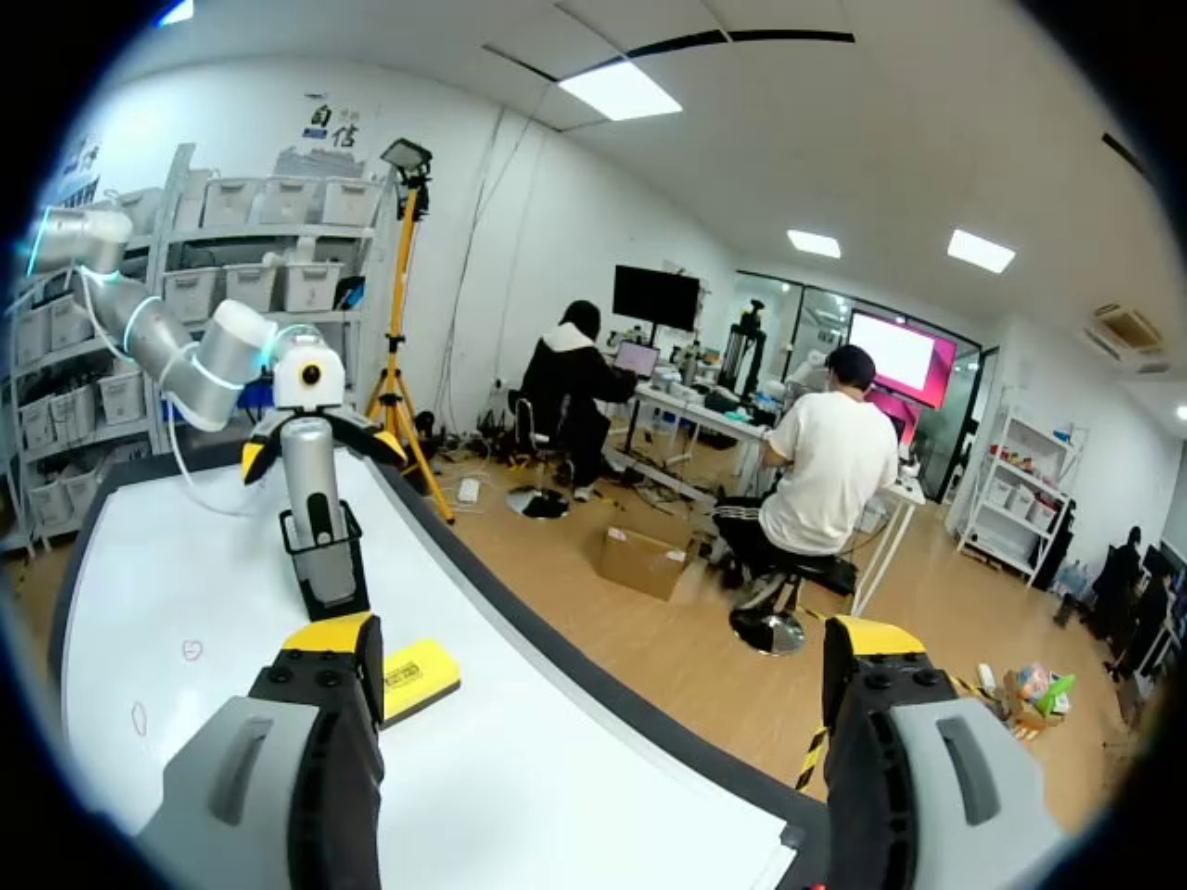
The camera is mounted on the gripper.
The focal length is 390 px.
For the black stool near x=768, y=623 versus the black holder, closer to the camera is the black holder.
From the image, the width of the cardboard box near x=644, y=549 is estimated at 35.4 centimeters.
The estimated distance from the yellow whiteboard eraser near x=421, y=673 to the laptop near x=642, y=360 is 216.4 centimeters.
